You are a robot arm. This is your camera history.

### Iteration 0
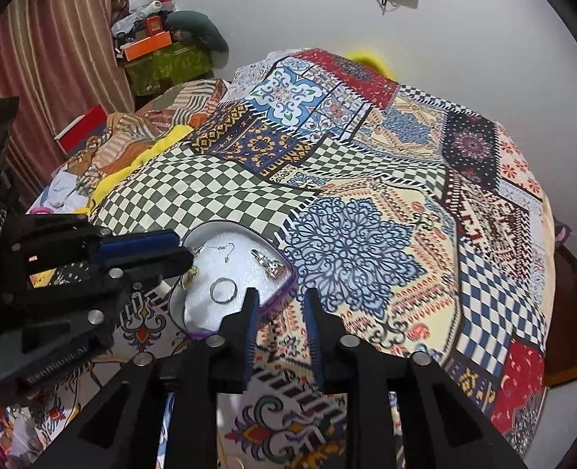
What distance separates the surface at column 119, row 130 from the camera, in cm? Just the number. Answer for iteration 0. 65.7

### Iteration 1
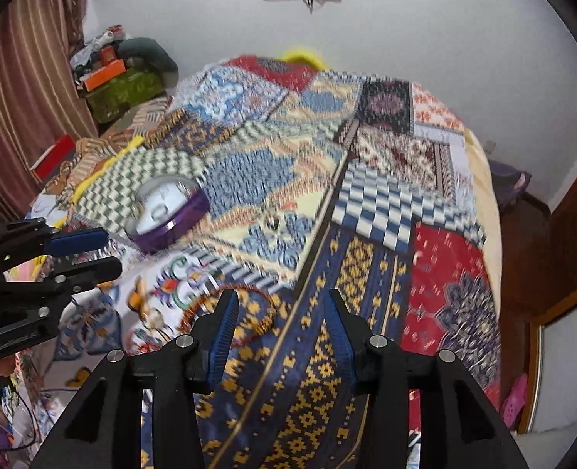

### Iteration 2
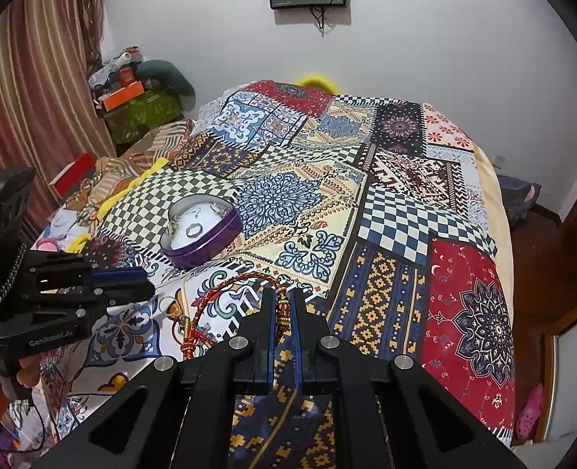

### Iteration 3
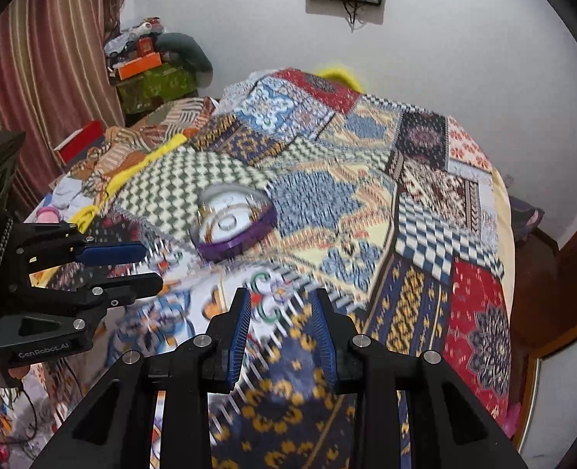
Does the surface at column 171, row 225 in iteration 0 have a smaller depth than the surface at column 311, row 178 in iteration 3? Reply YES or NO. YES.
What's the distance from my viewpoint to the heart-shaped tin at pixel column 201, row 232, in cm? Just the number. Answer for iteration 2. 27.2
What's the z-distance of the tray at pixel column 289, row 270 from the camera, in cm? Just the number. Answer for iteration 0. 17.1
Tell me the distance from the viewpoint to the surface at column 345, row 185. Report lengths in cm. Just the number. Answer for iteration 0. 26.3
